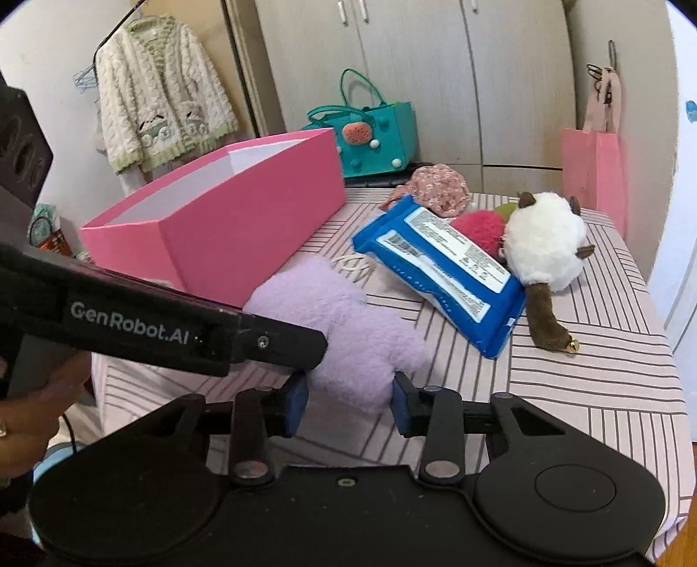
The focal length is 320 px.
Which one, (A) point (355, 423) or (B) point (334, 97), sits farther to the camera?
(B) point (334, 97)

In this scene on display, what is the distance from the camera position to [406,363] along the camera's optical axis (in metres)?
0.139

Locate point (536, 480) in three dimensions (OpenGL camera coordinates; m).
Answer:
(0.036, -0.033, -0.046)

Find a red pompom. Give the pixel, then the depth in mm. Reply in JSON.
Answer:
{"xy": [477, 229], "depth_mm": 253}

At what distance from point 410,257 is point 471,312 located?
0.183 ft

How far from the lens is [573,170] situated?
2.184ft

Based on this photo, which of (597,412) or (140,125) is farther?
(140,125)

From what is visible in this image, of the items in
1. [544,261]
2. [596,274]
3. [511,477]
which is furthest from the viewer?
[596,274]

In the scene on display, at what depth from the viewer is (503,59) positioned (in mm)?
713

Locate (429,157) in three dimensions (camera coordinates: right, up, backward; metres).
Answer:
(0.293, 0.506, -1.023)

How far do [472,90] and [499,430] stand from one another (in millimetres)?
1103

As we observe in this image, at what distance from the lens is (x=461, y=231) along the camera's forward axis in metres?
0.257

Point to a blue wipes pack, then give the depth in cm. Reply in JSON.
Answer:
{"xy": [440, 271], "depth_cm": 22.4}

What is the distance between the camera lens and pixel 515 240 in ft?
0.748

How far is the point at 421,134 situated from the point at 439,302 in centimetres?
97.3

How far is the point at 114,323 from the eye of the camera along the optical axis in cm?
6.6

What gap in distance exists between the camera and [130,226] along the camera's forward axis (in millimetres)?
210

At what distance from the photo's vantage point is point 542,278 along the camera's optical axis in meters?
0.213

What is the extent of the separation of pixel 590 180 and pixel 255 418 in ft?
2.719
